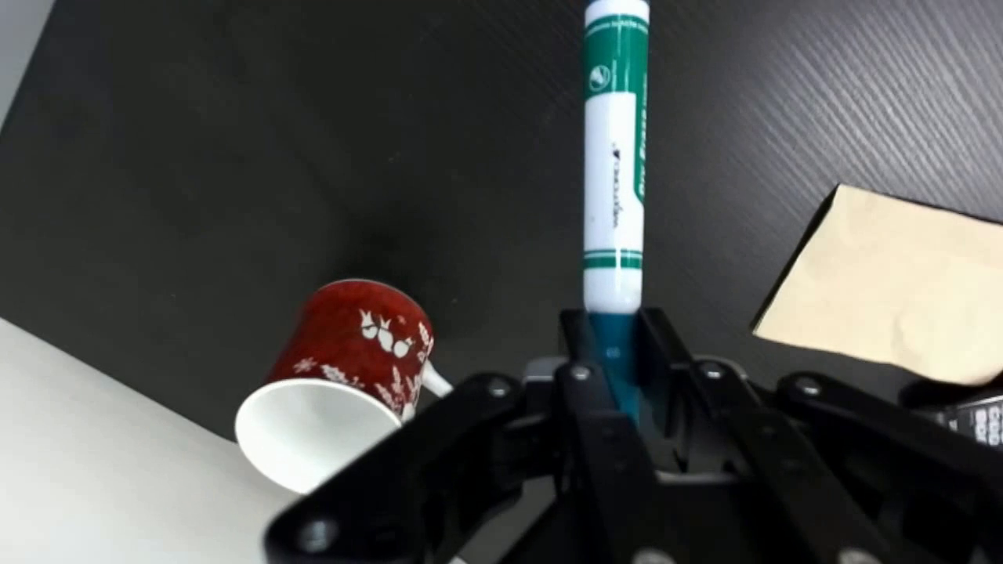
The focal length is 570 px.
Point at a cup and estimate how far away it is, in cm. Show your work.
Location: (349, 408)
Opposite edges: (240, 445), (423, 311)
Apparent span = sqrt((423 - 240)^2 + (445 - 311)^2) = 227 px
Physical span ≈ 12.6 cm
Depth = focal length * physical span / apparent span = 570 * 12.6 / 227 = 31.6 cm
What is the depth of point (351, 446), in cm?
33.4
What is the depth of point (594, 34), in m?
0.165
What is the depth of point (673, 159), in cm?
31.2
